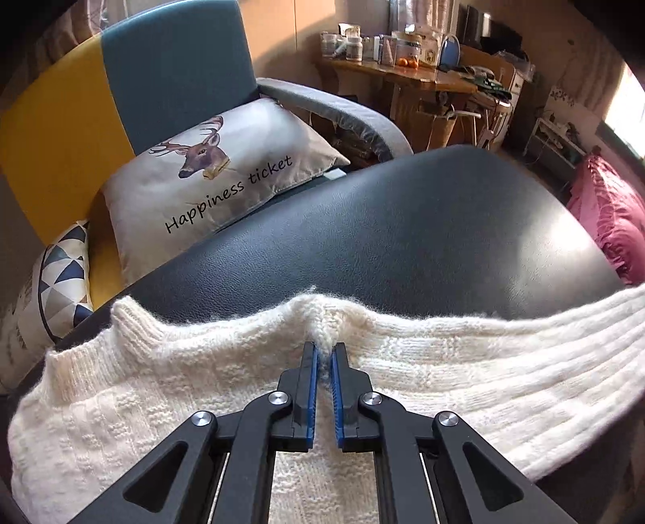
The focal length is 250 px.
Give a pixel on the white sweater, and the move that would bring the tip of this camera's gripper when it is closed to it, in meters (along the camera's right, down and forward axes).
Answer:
(161, 403), offset (-0.098, 0.040, -0.015)

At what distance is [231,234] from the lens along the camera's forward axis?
0.204m

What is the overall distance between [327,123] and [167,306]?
1.093 m

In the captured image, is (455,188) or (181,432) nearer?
(181,432)

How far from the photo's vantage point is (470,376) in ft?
0.452

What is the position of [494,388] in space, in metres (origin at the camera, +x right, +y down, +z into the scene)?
(0.120, 0.074, 0.130)

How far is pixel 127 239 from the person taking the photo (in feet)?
1.160

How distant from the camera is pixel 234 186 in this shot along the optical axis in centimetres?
42.0

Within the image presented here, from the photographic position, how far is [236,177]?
41.8 cm

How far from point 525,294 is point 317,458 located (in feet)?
0.705

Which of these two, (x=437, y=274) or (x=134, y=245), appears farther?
(x=134, y=245)

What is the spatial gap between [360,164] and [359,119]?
1.888 ft

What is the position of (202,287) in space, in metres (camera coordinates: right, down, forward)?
(-0.091, 0.004, 0.175)

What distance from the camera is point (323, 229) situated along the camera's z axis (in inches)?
8.04

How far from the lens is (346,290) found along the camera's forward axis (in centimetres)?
17.4

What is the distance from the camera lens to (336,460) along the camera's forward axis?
110 millimetres

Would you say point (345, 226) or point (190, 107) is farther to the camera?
point (190, 107)

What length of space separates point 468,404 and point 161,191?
52.2 centimetres
